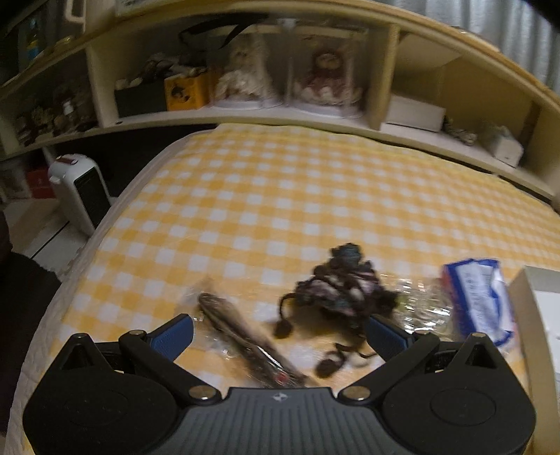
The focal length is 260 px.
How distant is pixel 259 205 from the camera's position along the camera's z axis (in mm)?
334

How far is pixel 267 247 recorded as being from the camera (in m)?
0.290

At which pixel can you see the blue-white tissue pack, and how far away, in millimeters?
(476, 298), 221 millimeters

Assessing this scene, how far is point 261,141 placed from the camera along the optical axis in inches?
17.66

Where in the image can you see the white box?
[525, 290]

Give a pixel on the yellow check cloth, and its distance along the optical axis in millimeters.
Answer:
[298, 195], 353 millimeters

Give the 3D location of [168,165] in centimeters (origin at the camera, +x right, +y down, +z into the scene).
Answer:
(-18.2, -14.8, 38.4)

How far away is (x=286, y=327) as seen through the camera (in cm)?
23.2

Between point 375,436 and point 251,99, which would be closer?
point 375,436

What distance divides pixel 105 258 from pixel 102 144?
1.795 feet

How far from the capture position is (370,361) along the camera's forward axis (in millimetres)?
222

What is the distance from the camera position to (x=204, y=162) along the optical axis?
0.394 meters

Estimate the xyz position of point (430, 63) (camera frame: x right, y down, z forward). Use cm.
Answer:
(37.8, -47.9, 43.6)

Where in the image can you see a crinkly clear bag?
[425, 308]

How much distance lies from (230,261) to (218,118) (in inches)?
15.74

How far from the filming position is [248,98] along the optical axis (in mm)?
529

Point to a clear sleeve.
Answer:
[242, 332]

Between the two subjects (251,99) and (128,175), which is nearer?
(251,99)

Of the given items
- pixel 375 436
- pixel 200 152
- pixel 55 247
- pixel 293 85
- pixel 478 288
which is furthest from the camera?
pixel 55 247

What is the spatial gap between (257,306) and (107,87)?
2.288ft

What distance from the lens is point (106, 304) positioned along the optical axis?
8.71 inches

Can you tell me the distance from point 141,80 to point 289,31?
39.8 cm
